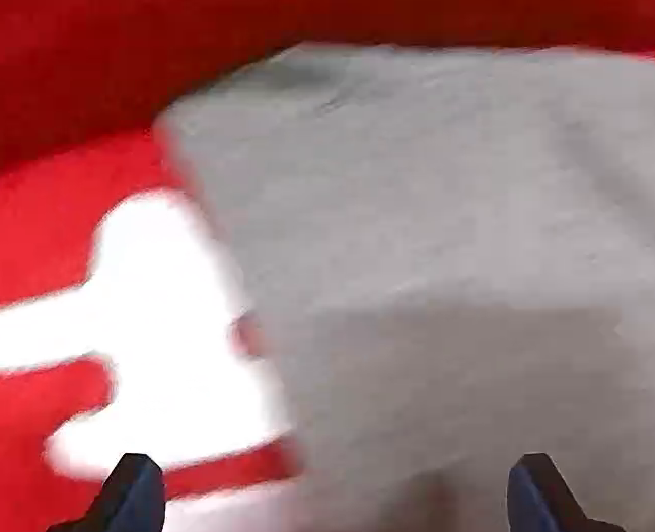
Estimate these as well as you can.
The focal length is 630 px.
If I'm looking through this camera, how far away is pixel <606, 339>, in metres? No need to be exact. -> 0.19 metres
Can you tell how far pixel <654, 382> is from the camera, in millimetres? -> 179 millimetres
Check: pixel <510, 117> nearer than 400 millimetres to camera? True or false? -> true
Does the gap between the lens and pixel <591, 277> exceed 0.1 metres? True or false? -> true
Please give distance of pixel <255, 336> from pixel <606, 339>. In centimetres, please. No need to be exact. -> 12 centimetres
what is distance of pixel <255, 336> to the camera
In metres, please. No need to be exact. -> 0.21 metres
